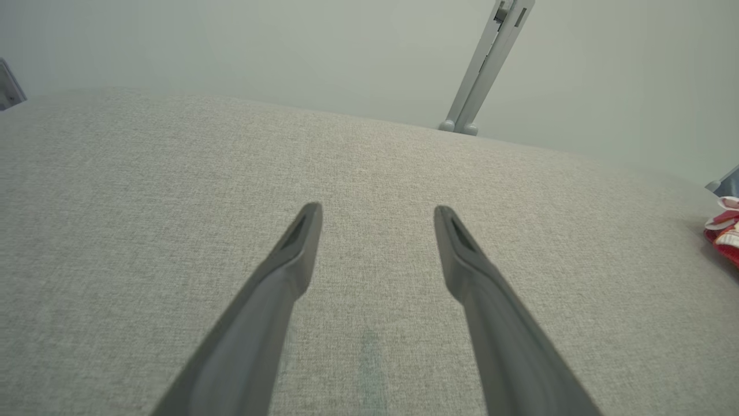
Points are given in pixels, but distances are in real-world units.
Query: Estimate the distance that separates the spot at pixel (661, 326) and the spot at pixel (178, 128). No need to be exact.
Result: 428mm
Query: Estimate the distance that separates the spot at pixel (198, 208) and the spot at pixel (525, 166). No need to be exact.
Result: 339mm
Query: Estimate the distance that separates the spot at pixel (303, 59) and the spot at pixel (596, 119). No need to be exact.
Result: 711mm
